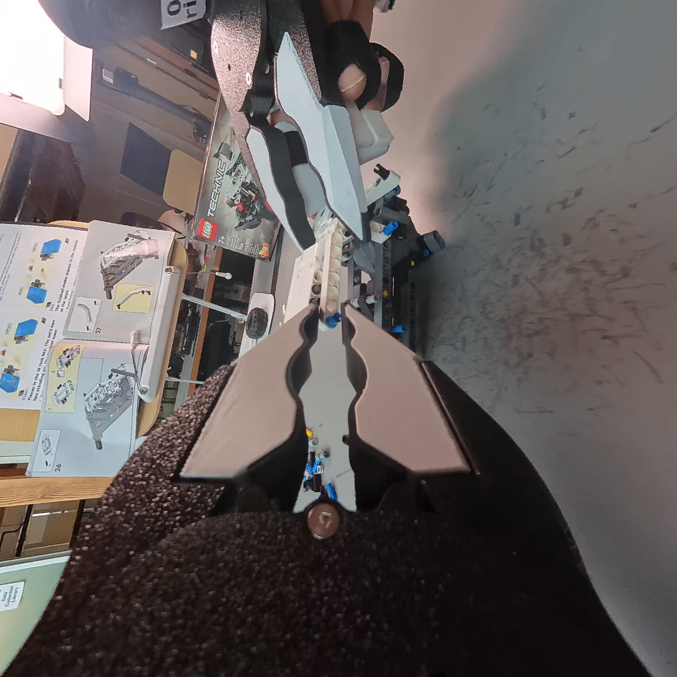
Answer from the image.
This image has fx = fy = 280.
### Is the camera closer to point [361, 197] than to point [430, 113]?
Yes

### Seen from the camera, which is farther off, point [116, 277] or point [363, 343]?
point [116, 277]

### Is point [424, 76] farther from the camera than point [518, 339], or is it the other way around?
point [424, 76]

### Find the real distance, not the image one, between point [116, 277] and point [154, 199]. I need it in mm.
4888

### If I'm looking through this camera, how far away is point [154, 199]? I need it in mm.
4228

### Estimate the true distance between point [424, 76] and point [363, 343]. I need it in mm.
283

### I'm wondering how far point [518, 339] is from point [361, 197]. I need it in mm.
112

